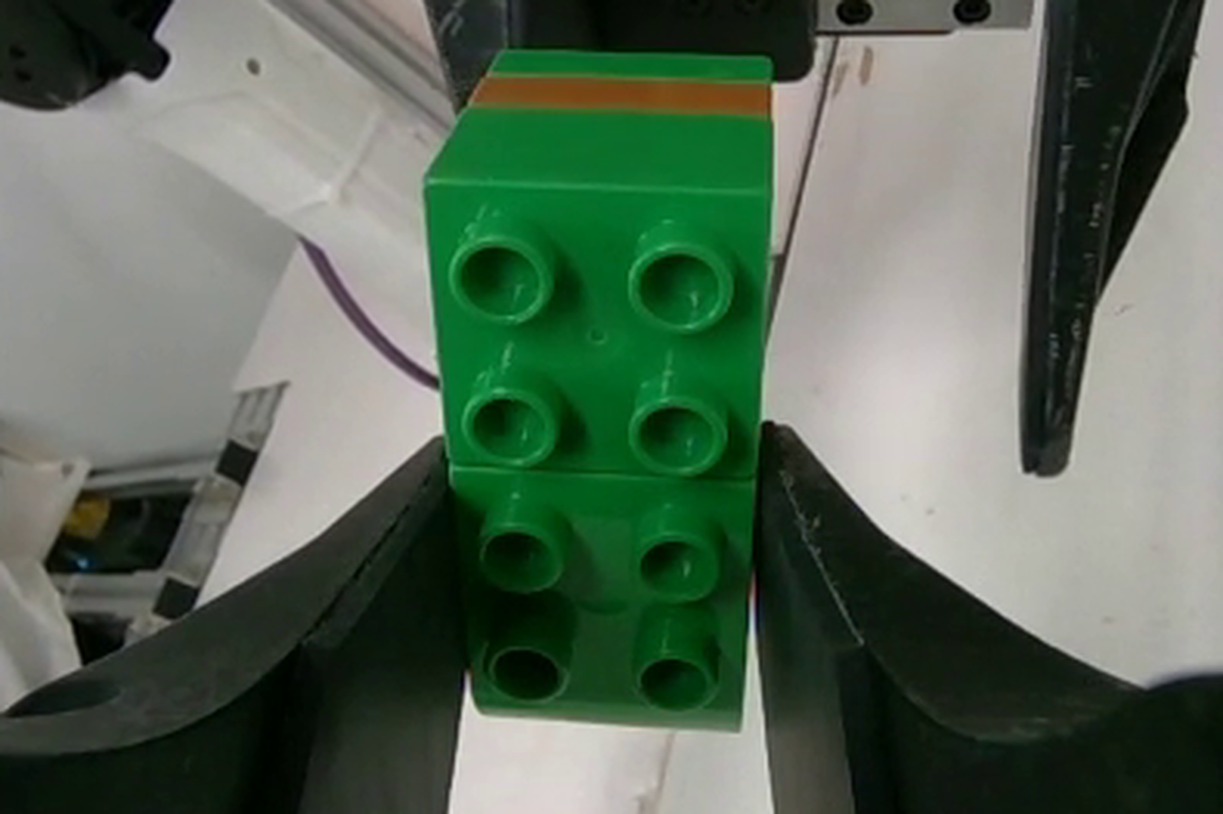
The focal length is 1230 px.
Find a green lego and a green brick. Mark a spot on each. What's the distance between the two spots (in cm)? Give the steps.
Green lego: at (602, 181), depth ≈ 11.1 cm
Green brick: at (608, 583), depth ≈ 12.8 cm
Difference in the image plane ≈ 4.0 cm
Depth difference = 12.8 − 11.1 = 1.7 cm
Total distance = √(difference in the image plane² + depth difference²) = √(4.0² + 1.7²) = 4.3 cm
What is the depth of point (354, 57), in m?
0.85
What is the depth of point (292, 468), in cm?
93.2
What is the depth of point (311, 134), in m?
0.47
